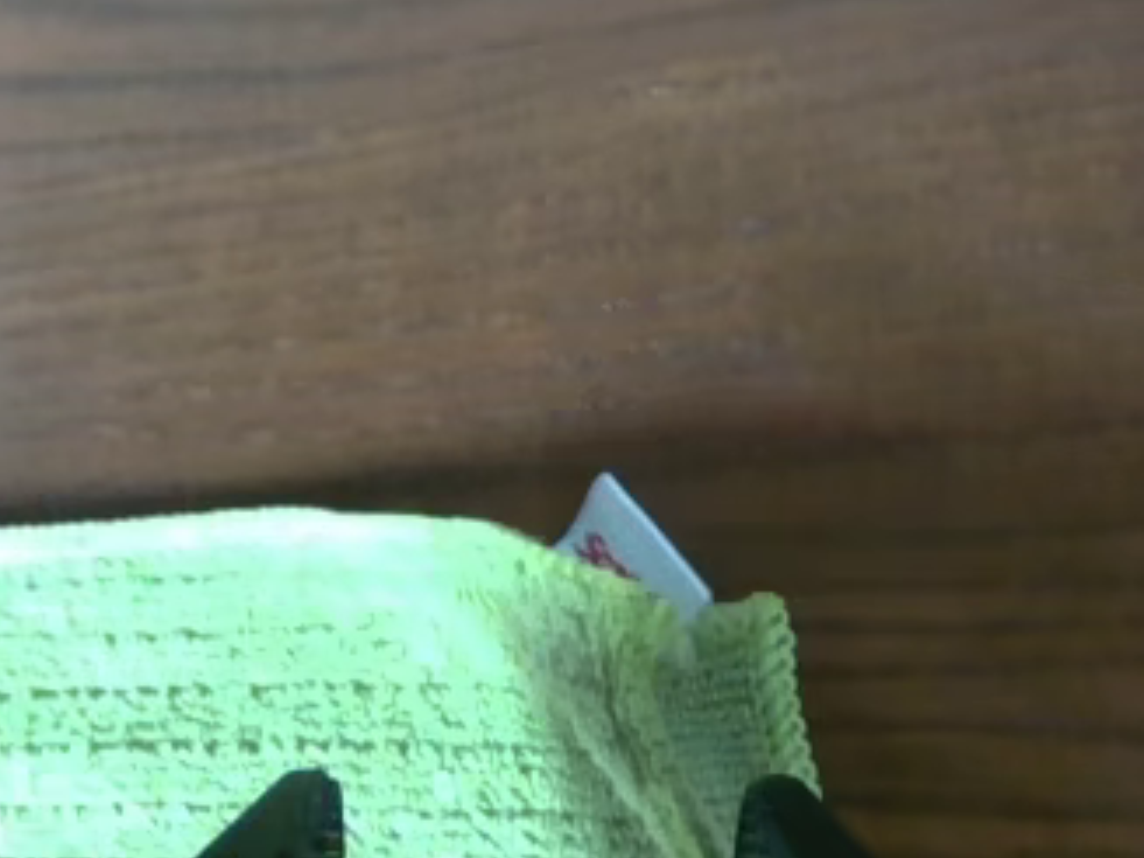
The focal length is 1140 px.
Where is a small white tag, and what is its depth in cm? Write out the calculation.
Position in the image: (610, 541)
Edge pixels: (581, 510), (702, 581)
Apparent span = √((702 − 581)² + (581 − 510)²) = 140 px
Real span ≈ 1.8 cm
Distance = focal length × real span ÷ apparent span = 1140 × 1.8 ÷ 140 = 14.7 cm
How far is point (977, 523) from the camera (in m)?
0.13
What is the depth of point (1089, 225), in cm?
13.8
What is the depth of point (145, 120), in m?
0.20
